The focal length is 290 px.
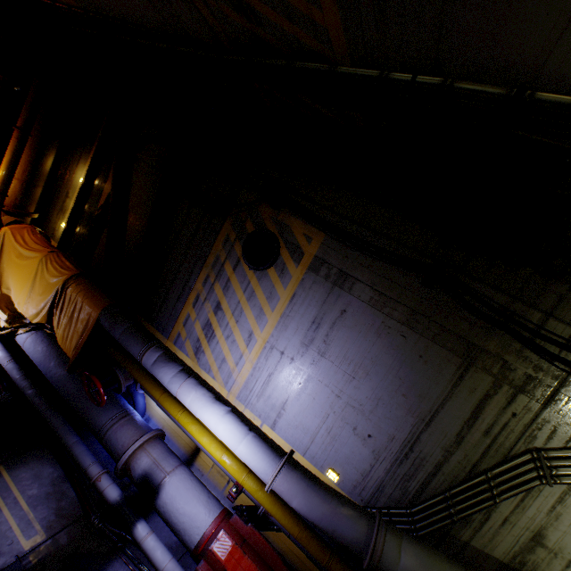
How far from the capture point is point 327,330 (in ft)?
16.5

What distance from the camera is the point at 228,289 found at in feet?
19.3

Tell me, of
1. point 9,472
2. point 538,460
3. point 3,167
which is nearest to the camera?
point 538,460

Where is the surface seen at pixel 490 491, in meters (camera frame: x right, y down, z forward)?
(2.86, 2.88, 3.99)

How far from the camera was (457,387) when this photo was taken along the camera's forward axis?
4258 millimetres

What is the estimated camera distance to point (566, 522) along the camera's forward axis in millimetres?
3725

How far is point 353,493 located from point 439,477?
1390mm

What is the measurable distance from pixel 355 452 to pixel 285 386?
5.20ft

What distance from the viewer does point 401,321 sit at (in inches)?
181

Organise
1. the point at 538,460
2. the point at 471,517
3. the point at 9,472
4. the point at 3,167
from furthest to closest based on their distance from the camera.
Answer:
1. the point at 3,167
2. the point at 9,472
3. the point at 471,517
4. the point at 538,460

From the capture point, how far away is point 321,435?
5000mm

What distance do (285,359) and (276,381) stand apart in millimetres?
461

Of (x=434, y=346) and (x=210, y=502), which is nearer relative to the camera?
(x=434, y=346)

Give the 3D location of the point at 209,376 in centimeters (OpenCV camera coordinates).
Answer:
(-159, 191, 596)

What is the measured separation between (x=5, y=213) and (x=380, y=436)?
981 centimetres

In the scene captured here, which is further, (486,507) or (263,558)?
(263,558)

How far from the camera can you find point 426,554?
3.39 meters

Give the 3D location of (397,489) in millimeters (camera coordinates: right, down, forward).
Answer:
(1766, 3216, 4504)

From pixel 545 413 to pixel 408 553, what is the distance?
2.56 metres

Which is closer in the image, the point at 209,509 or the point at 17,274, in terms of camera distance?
the point at 209,509

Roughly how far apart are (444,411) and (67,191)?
10412mm

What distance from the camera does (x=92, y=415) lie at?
17.8 ft

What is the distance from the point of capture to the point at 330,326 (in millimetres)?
5027
